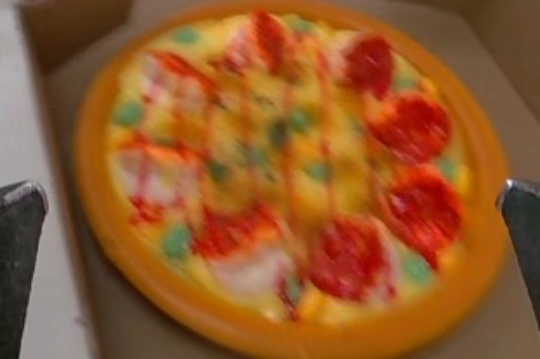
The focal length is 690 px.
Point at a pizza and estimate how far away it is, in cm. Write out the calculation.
Position in the image: (286, 162)
Edges: (107, 114), (465, 216)
Size in pixels = √((465 - 107)² + (216 - 114)²) = 372 px
Actual size ≈ 14.4 cm
Distance from the camera = focal length · actual size / size in pixels = 690 · 14.4 / 372 = 26.7 cm
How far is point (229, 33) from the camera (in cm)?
29.9
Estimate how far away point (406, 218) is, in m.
0.255
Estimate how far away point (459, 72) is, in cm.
32.9
